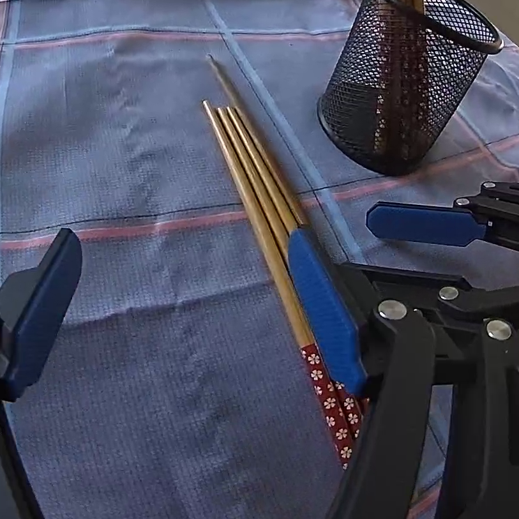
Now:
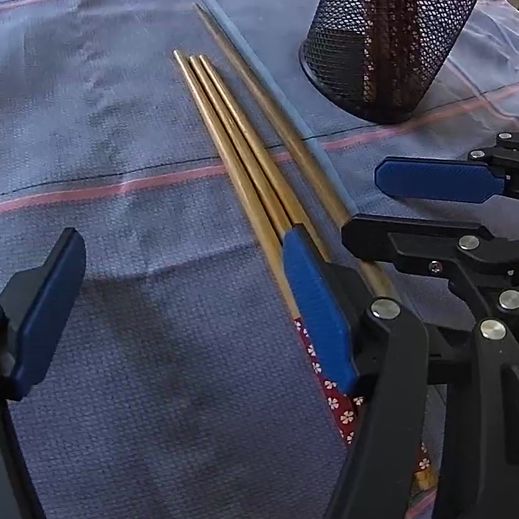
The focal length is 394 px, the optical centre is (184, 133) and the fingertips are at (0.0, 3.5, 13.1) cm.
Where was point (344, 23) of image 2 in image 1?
[361, 80]
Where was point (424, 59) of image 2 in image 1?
[430, 118]
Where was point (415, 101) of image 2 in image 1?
[422, 153]
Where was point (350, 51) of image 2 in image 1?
[364, 106]
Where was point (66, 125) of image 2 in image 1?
[106, 167]
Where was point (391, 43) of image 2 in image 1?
[402, 100]
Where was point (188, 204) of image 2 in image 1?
[214, 244]
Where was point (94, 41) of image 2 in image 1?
[130, 88]
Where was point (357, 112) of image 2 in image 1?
[367, 164]
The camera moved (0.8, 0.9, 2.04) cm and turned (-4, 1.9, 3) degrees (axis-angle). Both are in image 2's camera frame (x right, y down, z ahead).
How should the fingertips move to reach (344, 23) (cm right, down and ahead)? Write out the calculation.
In image 1: (361, 80)
Lens distortion: too large to triangulate
Estimated depth ≈ 18.2 cm
Right of the camera ≈ 8.1 cm
Down from the camera ≈ -5.5 cm
Offset = (right, down, depth) - fingertips = (8.1, -5.5, 18.2) - (0.0, 3.5, 13.1) = (8.1, -9.0, 5.1) cm
Would closing now pinch that exact spot? no
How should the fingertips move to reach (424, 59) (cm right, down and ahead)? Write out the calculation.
In image 1: (430, 118)
Lens distortion: too large to triangulate
Estimated depth ≈ 17.0 cm
Right of the camera ≈ 12.1 cm
Down from the camera ≈ -3.7 cm
Offset = (right, down, depth) - fingertips = (12.1, -3.7, 17.0) - (0.0, 3.5, 13.1) = (12.1, -7.2, 3.9) cm
Would closing now pinch that exact spot? no
